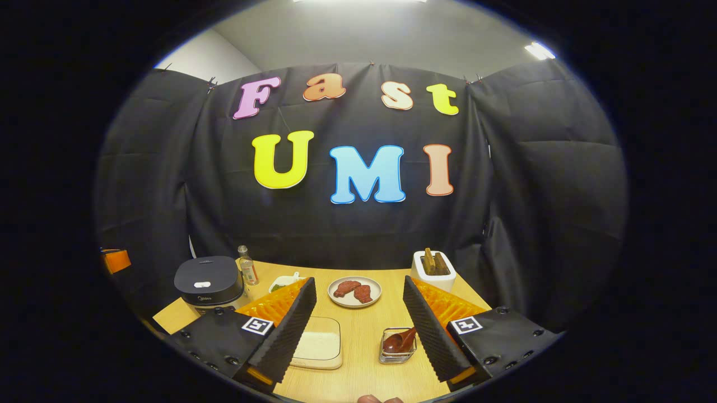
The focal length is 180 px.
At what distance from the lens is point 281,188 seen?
2.701ft

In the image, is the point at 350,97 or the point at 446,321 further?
the point at 350,97

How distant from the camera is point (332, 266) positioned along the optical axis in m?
0.89

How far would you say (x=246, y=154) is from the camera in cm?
78.3

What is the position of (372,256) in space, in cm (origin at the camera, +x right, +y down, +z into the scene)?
(6.2, 30.0, 90.2)

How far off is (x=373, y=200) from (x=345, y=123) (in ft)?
1.53

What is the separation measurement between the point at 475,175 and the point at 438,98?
0.60m

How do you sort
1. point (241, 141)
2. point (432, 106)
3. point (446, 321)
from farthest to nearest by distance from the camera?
point (432, 106) > point (241, 141) > point (446, 321)

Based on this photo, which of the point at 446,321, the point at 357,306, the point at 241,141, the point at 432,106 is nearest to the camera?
the point at 446,321

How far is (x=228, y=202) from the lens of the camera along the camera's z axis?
2.629 feet

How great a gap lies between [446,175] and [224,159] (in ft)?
4.07

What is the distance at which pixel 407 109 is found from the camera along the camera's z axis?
2.858 feet

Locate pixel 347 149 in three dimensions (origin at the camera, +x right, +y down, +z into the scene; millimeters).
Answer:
(-61, -308, 840)

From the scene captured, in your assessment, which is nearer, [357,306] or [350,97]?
[357,306]

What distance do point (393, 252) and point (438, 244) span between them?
278 mm

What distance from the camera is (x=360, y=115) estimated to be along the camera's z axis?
83.5 centimetres

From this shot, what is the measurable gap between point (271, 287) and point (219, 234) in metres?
0.56

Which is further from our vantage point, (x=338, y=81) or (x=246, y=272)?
(x=338, y=81)

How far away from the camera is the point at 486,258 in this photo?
0.79 metres

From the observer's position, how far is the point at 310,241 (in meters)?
0.87

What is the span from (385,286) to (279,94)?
123.0cm

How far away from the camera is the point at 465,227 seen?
2.983 ft

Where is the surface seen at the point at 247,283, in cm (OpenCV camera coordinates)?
(-49.4, 38.7, 60.8)
